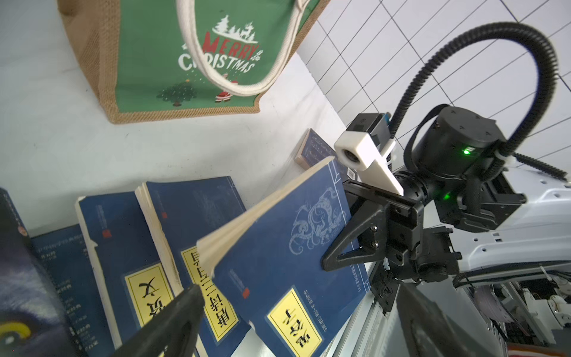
In this image, the depth of the spot at pixel <321, 212> is roughly 7.3 inches.
Depth-wise, of the spot at pixel <243, 160> and the spot at pixel <394, 297>, the nearer is the spot at pixel <243, 160>.
The 3D distance between the spot at pixel <321, 212> and the spot at pixel <75, 106> comes to 12.5 inches.
The vector from the spot at pixel <394, 297> to the spot at pixel <215, 38> has a length of 21.2 inches.
The z-distance from the camera to the spot at pixel <401, 251> is 8.4 inches.
